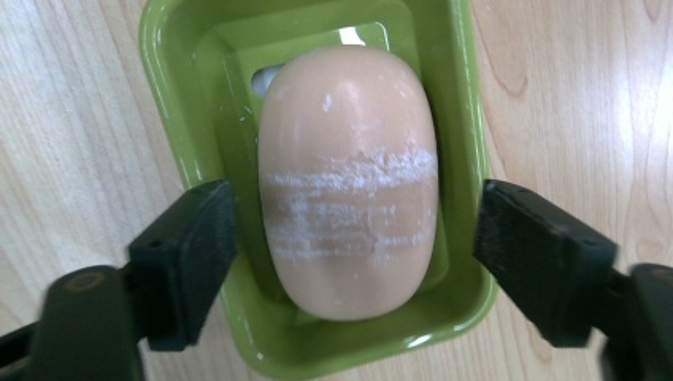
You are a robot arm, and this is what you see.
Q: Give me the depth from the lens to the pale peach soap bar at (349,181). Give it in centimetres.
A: 8.6 cm
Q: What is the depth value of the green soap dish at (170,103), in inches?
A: 3.6 in
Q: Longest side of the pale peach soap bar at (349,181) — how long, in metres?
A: 0.084 m
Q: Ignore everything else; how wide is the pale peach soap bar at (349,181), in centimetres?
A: 5.3 cm
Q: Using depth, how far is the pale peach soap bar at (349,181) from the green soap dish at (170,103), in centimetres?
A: 5.3 cm
